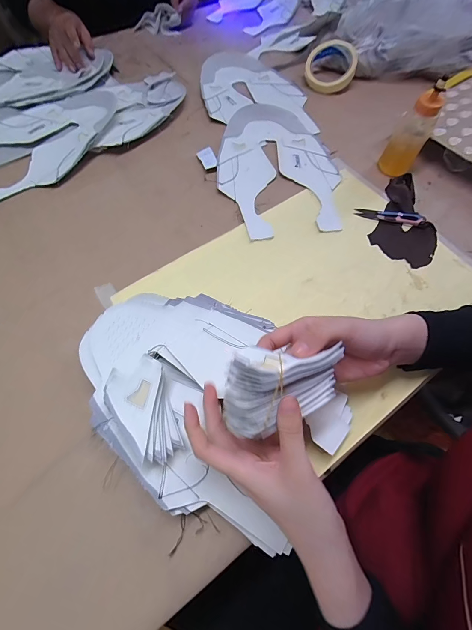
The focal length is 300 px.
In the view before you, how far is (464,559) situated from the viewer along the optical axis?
24.1cm

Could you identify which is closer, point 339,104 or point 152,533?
point 152,533

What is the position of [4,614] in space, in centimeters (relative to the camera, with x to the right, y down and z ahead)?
(-19.8, 25.6, 25.5)

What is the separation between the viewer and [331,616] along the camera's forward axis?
0.215 metres

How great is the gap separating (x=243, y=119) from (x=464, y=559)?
2.086 ft

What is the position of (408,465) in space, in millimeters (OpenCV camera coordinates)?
(218, 192, 399)

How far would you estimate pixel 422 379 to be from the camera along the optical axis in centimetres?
36.1

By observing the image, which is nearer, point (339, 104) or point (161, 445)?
point (161, 445)

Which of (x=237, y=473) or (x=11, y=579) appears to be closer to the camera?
(x=237, y=473)

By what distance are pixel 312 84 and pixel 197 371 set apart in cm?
61.8

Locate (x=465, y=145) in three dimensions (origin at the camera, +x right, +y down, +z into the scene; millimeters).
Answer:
(366, -270, 499)

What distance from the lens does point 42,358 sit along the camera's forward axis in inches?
13.79

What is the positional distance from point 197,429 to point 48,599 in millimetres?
203

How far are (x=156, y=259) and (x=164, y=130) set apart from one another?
0.883ft

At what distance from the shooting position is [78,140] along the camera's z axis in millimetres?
492

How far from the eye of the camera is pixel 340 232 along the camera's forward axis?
0.456m

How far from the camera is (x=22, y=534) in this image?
10.97 inches

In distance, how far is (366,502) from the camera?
0.380 metres

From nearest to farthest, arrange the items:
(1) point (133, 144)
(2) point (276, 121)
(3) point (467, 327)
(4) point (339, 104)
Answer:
(3) point (467, 327)
(1) point (133, 144)
(2) point (276, 121)
(4) point (339, 104)

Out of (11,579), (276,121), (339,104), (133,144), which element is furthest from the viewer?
(339,104)

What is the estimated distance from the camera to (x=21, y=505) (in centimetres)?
28.7

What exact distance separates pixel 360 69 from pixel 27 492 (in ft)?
2.877

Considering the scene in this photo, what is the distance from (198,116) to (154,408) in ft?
1.725
